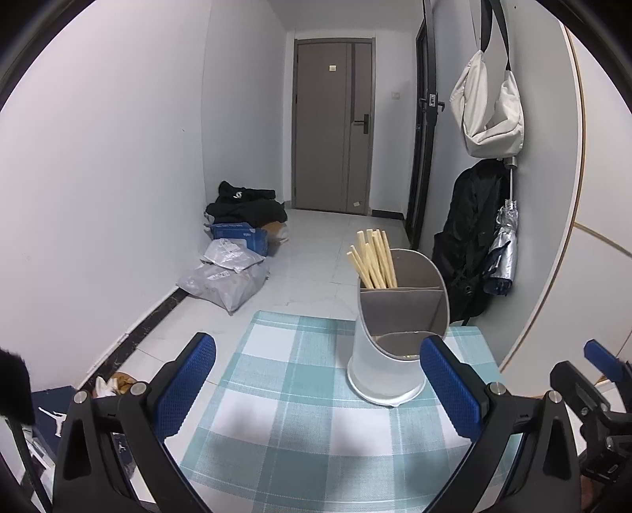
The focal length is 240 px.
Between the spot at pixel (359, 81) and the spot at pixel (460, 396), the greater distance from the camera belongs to the spot at pixel (359, 81).
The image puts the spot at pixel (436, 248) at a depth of 0.616 m.
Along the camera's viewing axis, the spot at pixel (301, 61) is 1.867 m out.
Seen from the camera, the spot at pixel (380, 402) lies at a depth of 0.274 m.
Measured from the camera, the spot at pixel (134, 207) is 0.770 m away.
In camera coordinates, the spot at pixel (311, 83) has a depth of 1.988 m.
